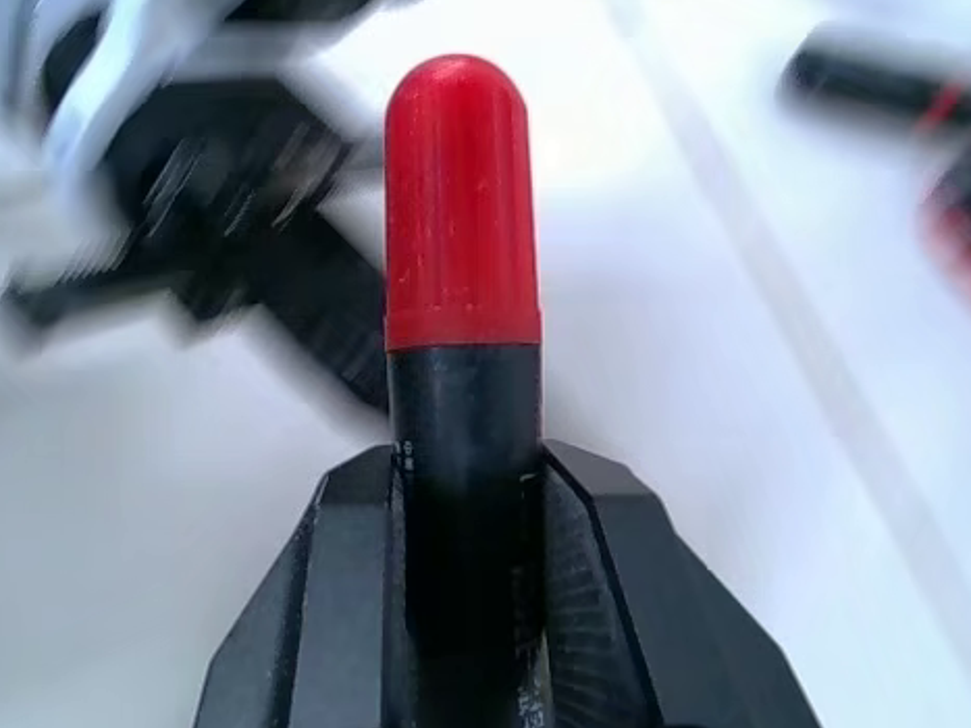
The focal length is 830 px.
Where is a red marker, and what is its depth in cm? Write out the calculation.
Position in the image: (462, 215)
Opposite edges: (402, 482), (539, 476)
Size in pixels = sqrt((539 - 402)^2 + (482 - 476)^2) = 137 px
True size ≈ 1.5 cm
Distance = focal length * true size / size in pixels = 830 * 1.5 / 137 = 9.1 cm
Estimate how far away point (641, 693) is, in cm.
6.2
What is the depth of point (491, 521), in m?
0.090
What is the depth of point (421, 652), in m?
0.091
